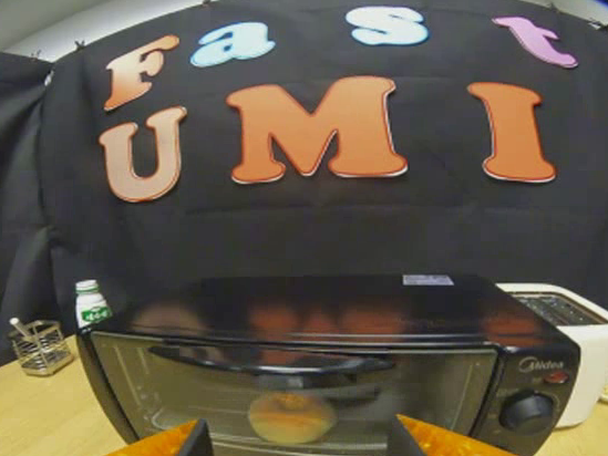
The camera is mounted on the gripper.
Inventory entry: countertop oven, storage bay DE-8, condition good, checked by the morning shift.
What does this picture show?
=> It shows a gripper's view of a black countertop oven in front of a black cloth decorated with large colourful letters.
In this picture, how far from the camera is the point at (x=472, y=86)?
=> about 67.2cm
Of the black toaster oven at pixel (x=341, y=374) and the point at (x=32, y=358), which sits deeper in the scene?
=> the point at (x=32, y=358)
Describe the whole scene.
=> A black Midea toaster oven stands on a pale wooden surface with a round, golden item visible through its glass door. A white bottle and a small metal rack are to its left, and a white toaster is to its right. Behind them, a black cloth carries large colourful letters reading "Fast UMI", and two orange-tipped gripper fingers show at the bottom edge.
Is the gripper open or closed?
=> The gripper is open, with its two fingers spread apart.
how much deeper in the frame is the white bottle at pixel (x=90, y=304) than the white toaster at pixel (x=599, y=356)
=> about 25.7cm
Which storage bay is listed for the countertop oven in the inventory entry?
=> The countertop oven is listed in storage bay DE-8.
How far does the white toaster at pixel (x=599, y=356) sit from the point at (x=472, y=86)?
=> about 66.7cm
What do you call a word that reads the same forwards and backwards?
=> A palindrome
